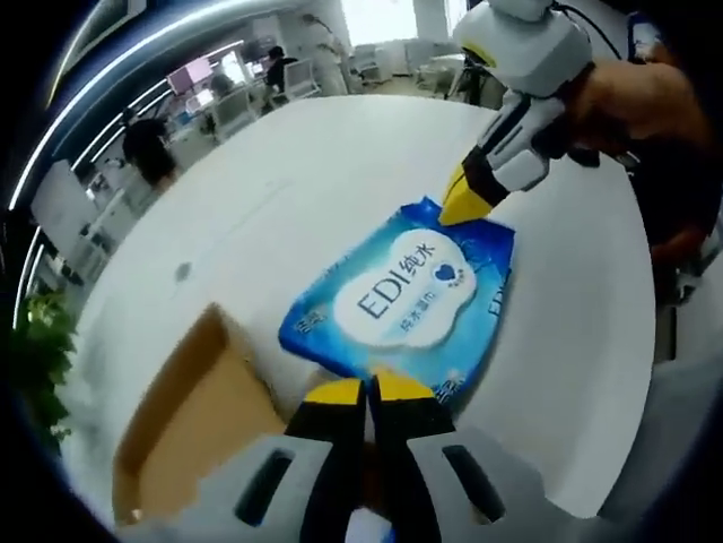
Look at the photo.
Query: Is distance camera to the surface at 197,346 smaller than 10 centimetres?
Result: no
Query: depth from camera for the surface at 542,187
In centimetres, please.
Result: 25.4
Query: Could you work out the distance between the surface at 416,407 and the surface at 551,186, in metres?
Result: 0.346
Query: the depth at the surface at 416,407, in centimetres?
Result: 7.3
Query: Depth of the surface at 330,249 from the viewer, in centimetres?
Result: 25.2
